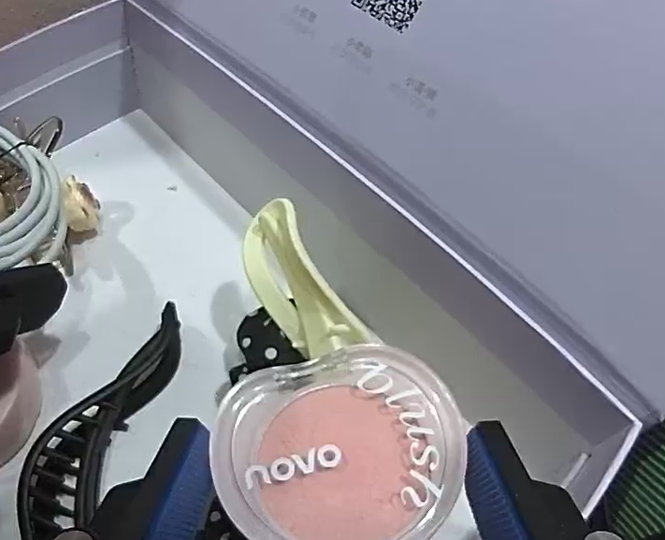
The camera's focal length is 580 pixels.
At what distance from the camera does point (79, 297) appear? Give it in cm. Looking through the camera, point (79, 297) is about 17.9cm away.
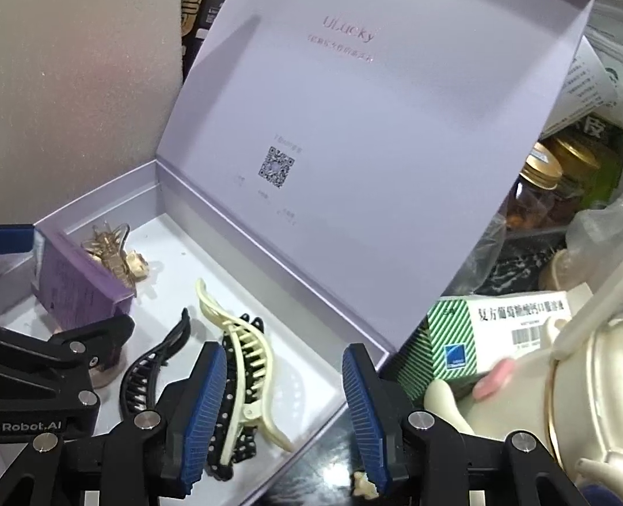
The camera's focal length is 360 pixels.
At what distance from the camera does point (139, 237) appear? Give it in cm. Looking through the camera, point (139, 237) is about 26.7cm away.
